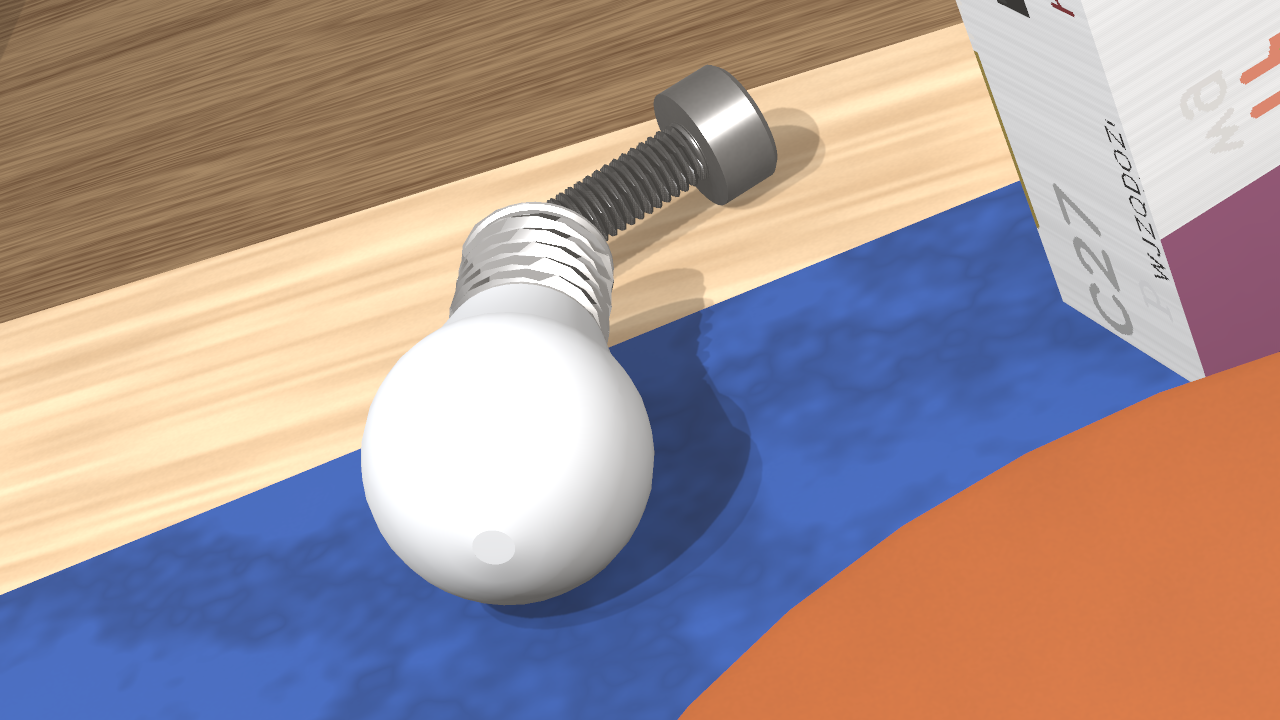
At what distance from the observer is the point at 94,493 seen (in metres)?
0.525

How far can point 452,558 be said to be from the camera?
42.6 centimetres

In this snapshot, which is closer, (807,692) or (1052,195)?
(807,692)

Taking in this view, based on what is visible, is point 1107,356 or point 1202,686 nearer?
point 1202,686

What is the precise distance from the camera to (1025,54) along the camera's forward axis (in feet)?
1.372

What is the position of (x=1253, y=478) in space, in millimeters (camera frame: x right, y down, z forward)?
(79, 15, 381)

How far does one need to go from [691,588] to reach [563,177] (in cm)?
14.0

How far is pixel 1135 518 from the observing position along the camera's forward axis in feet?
1.256

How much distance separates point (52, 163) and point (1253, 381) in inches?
75.59

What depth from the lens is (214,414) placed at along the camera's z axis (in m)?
0.532

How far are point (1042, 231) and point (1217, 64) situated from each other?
0.175ft

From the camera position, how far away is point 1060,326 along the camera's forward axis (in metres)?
0.455

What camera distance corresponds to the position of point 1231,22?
40.3 cm

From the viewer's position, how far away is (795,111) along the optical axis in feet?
1.783

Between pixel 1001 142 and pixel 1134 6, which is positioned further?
pixel 1001 142

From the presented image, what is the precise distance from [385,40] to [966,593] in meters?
1.839

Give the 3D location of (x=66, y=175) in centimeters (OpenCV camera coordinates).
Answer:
(-42.8, -13.8, 220.1)

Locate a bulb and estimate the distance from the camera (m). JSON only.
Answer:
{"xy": [513, 421], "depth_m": 0.420}
